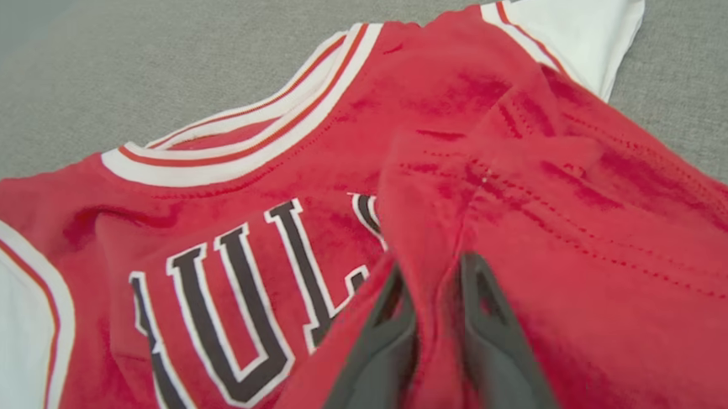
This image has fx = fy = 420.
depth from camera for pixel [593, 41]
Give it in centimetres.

18.0cm.

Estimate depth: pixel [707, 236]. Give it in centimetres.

11.1cm.

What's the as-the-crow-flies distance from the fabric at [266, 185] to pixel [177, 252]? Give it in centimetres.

4.5cm.

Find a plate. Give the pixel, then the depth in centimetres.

Plate not found.

